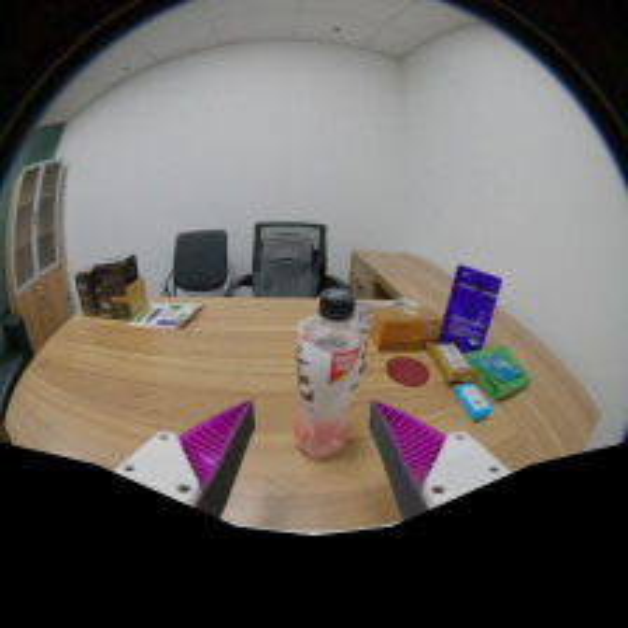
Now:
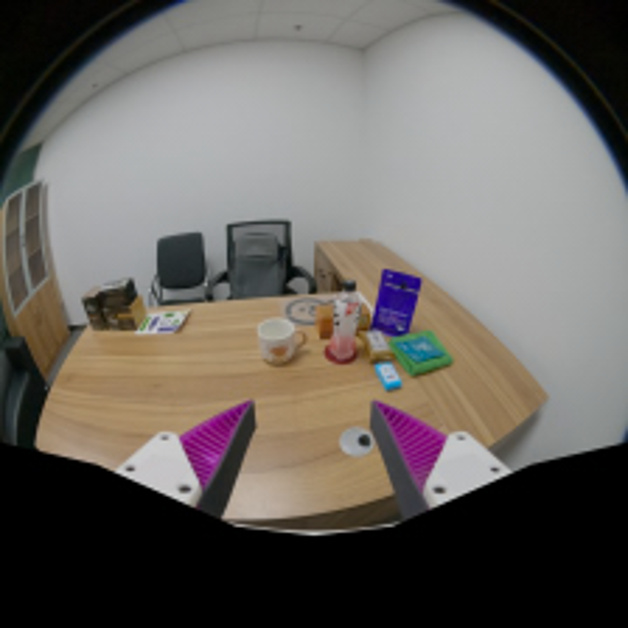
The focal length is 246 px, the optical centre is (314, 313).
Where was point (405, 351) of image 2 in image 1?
[486, 370]
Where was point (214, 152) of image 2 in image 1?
[246, 148]
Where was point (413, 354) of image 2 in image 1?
[496, 373]
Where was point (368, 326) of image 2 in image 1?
[436, 338]
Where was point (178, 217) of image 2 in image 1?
[201, 213]
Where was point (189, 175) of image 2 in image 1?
[217, 169]
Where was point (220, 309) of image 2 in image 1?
[238, 307]
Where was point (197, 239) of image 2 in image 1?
[220, 237]
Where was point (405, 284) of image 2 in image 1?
[482, 286]
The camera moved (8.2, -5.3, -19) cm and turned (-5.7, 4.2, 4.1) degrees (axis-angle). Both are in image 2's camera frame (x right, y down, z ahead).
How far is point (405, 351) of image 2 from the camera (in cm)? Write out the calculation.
Same point in image 1: (486, 370)
Lens distortion: too large to triangulate
Estimated depth ≈ 61.7 cm
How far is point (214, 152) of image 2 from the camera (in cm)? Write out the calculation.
Same point in image 1: (246, 148)
Lens distortion: too large to triangulate
Estimated depth ≈ 139.3 cm
